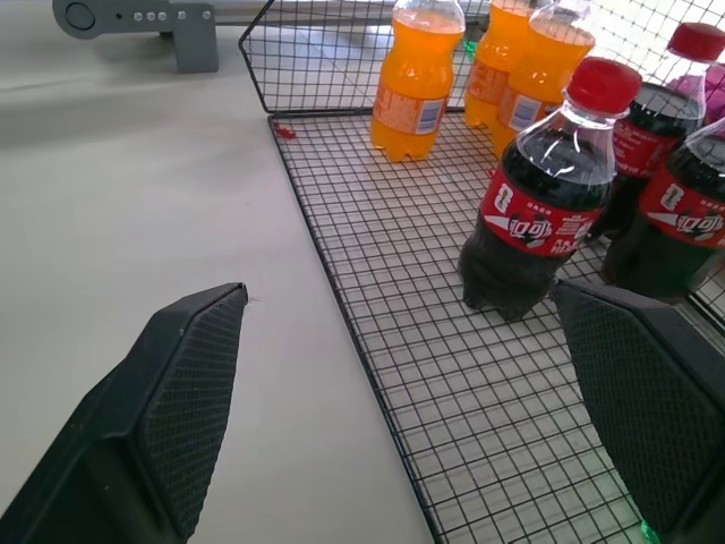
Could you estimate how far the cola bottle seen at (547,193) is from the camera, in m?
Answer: ~0.239 m
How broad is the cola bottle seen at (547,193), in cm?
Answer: ~6.1 cm
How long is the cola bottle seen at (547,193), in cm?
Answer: ~15.3 cm
